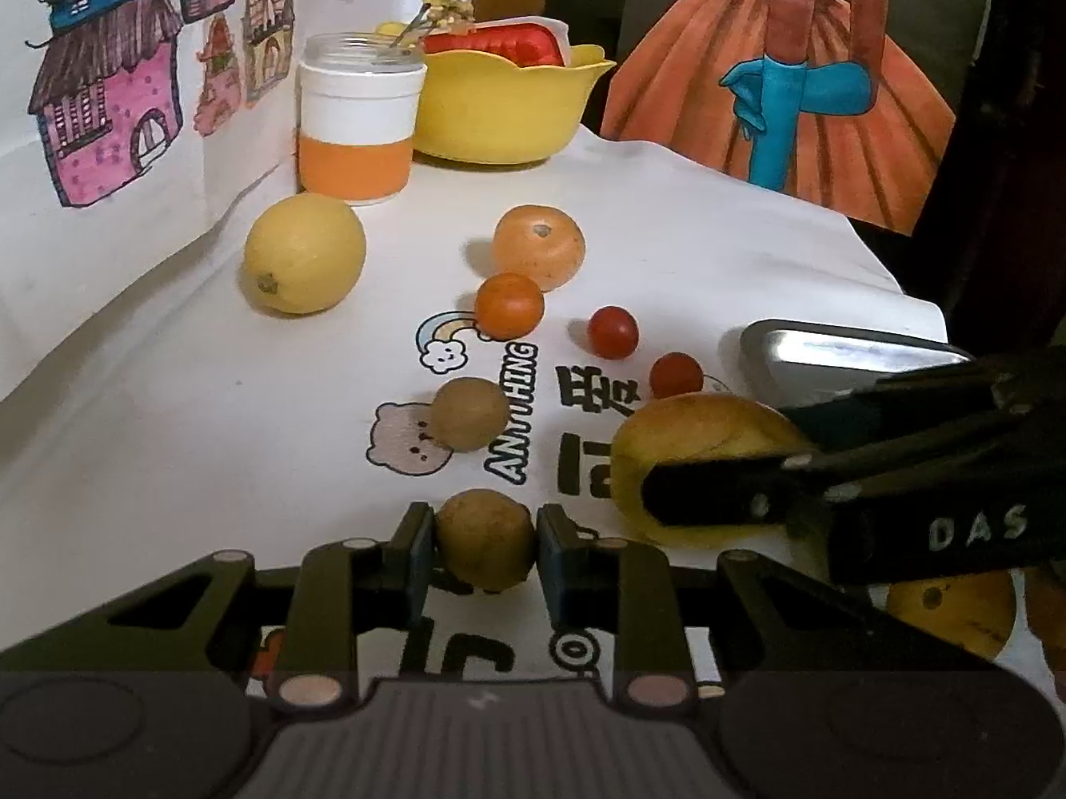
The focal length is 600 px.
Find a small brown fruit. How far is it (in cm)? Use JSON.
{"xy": [485, 538], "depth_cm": 14.4}
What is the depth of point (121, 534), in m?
0.16
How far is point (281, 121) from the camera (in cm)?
33.4
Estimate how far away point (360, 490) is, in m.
0.20
